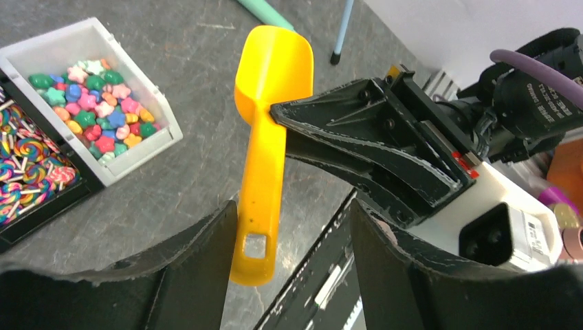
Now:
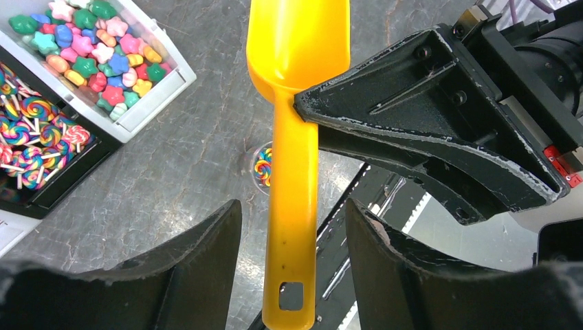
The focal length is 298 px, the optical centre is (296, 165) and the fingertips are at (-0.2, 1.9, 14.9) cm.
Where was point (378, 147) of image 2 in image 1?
[332, 154]
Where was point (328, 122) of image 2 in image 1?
[294, 125]
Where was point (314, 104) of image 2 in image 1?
[285, 111]
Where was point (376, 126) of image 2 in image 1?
[330, 132]
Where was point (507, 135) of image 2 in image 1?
[422, 146]
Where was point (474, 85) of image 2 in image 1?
[397, 113]
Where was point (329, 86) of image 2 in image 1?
[297, 103]
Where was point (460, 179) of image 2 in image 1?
[397, 188]
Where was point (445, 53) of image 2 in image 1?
[378, 93]
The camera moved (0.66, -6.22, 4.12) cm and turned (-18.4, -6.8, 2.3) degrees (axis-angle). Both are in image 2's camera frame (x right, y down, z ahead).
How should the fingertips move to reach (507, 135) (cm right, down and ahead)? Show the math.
In image 1: (422, 146)
Lens distortion: small
Corrected for the turn = (422, 146) rotated by (18.4, 6.8, -2.3) degrees = (476, 33)
Parallax in y = 33 - 135 = -102 px
Pixels from centre = 33 - 165 = -132 px
Depth = (focal length × move down - pixels from centre × move ahead) / parallax = (298 × (-6.22) - (-132) × 4.12) / (-102) = (-1853.56 - (-543.84)) / (-102) = -1309.72 / (-102) = 12.8 cm
Right of the camera = (x - centre x) × depth / focal length = (507 - 296) × 12.8 / 298 = 9.1 cm
Down from the camera = (y - centre y) × depth / focal length = (135 - 165) × 12.8 / 298 = -1.3 cm
From the fingertips = (right, down, depth) - fingertips = (9.1, -1.3, 12.8) - (-0.2, 1.9, 14.9) = (9.3, -3.2, -2.1) cm
If I closed now, would that point be between the fingertips? no
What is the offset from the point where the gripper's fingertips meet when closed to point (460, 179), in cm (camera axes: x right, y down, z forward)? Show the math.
In image 1: (397, 188)
Lens distortion: small
Corrected for the turn = (397, 188) rotated by (18.4, 6.8, -2.3) degrees = (441, 84)
Parallax in y = 84 - 179 = -95 px
Pixels from centre = 84 - 165 = -81 px
Depth = (focal length × move down - pixels from centre × move ahead) / parallax = (298 × (-6.22) - (-81) × 4.12) / (-95) = (-1853.56 - (-333.72)) / (-95) = -1519.84 / (-95) = 16.0 cm
Right of the camera = (x - centre x) × depth / focal length = (460 - 296) × 16.0 / 298 = 8.8 cm
Down from the camera = (y - centre y) × depth / focal length = (179 - 165) × 16.0 / 298 = 0.8 cm
From the fingertips = (right, down, depth) - fingertips = (8.8, 0.8, 16.0) - (-0.2, 1.9, 14.9) = (9.0, -1.1, 1.1) cm
If I closed now, would that point be between the fingertips? no
